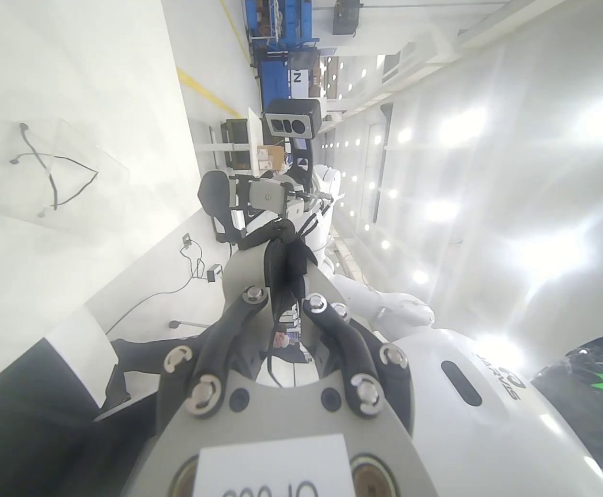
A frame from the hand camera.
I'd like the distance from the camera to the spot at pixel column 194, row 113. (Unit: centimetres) 205.3 centimetres.
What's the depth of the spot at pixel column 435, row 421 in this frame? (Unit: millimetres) 311 millimetres.
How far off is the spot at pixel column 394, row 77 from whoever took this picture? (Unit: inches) 190.2 inches.
